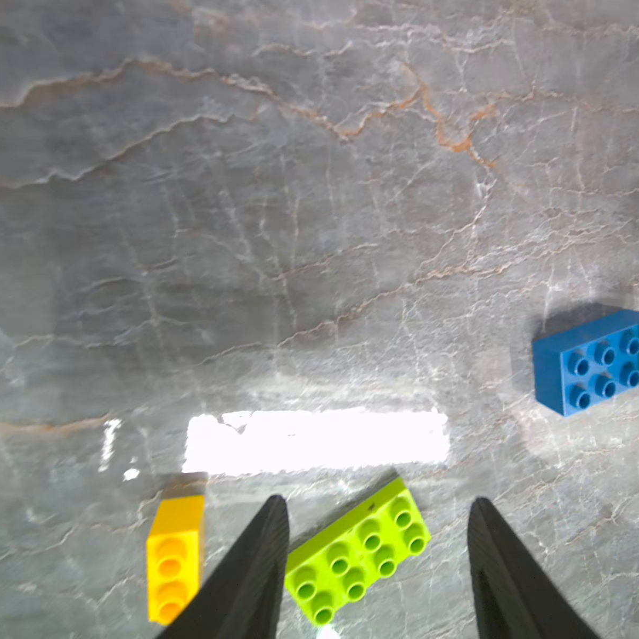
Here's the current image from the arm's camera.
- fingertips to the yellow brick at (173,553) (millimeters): 74
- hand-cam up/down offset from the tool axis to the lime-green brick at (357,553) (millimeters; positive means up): -70
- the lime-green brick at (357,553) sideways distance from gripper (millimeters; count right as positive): -7
